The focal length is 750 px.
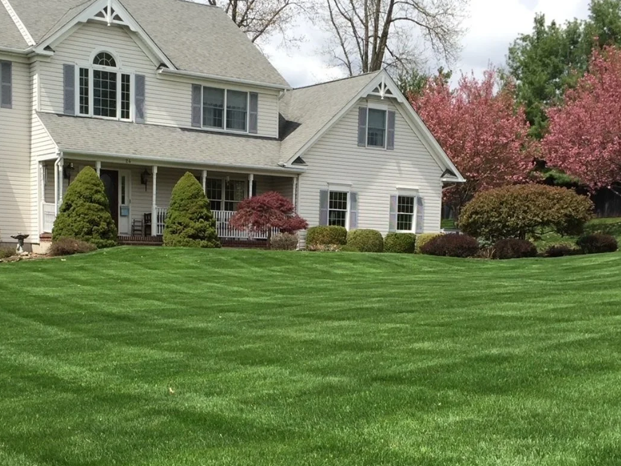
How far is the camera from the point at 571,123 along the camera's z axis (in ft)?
119

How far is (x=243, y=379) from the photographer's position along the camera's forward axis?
665 centimetres

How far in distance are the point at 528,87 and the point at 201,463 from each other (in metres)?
44.2

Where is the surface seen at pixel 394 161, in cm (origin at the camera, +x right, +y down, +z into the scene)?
(326, -280, 2989)

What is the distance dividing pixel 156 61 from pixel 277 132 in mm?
5464

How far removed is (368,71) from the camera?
4222cm

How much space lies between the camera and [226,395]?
606 centimetres

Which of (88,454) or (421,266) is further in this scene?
(421,266)

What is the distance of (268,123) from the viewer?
94.6ft

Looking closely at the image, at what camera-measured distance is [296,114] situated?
1214 inches

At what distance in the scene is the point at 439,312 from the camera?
10648 mm

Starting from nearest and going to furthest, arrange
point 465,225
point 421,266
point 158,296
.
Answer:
1. point 158,296
2. point 421,266
3. point 465,225

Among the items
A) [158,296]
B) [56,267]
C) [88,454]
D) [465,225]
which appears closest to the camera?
[88,454]

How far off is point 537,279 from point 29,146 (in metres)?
16.1

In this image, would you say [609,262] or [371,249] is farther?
[371,249]

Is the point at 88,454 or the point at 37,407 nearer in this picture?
the point at 88,454

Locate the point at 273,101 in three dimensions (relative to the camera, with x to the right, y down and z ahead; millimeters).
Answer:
(-1429, -4992, 28937)

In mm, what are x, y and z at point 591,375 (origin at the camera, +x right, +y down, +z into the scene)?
(2312, 1177, 6346)

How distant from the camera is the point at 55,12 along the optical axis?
25.4 m

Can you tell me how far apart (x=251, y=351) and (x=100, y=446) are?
10.6 feet

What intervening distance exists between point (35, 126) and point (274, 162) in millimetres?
8163

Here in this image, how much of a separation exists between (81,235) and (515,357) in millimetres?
15968

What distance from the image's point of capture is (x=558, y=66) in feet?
151
